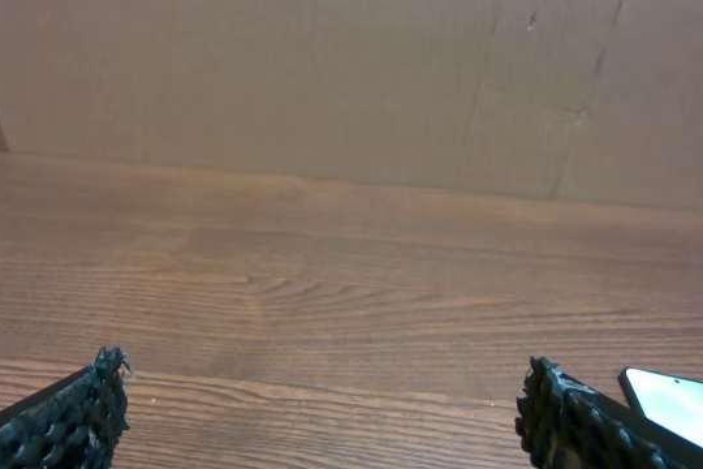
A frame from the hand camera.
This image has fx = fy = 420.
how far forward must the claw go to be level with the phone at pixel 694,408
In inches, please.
5.6 in
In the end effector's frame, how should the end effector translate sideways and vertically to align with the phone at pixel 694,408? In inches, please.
right by 10.1 in, then down by 6.6 in
